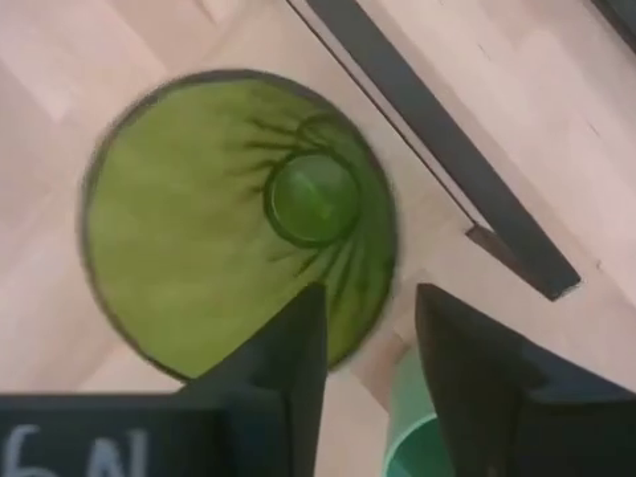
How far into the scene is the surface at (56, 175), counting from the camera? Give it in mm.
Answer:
338
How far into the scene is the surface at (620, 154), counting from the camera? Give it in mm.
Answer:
270
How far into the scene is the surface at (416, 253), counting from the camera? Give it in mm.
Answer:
268
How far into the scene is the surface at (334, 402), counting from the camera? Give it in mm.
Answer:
337
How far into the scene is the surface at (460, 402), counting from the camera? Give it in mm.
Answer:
79
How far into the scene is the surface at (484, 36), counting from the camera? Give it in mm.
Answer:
274
